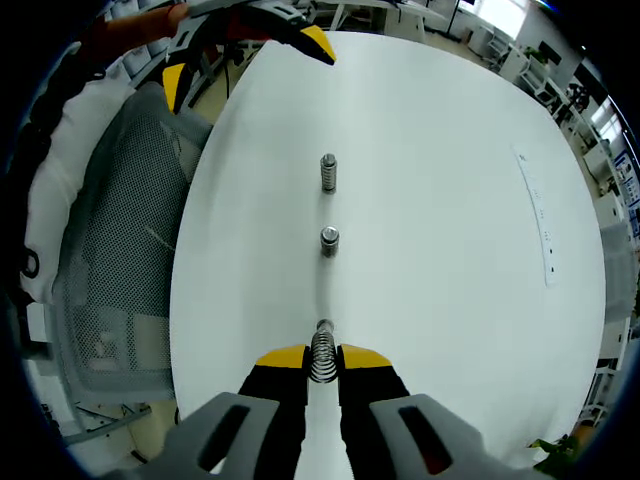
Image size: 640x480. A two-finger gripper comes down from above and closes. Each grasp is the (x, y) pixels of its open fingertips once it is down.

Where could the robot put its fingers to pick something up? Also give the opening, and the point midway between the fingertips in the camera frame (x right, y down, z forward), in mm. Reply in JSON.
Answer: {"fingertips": [[309, 244], [349, 244]], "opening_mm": 37, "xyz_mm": [5, -3, 198]}

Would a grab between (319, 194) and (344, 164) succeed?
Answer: Yes

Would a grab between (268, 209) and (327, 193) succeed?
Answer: No

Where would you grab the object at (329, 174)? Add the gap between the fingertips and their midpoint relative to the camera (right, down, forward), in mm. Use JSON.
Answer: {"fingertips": [[311, 177], [346, 177]], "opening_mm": 37, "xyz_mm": [5, -76, 216]}

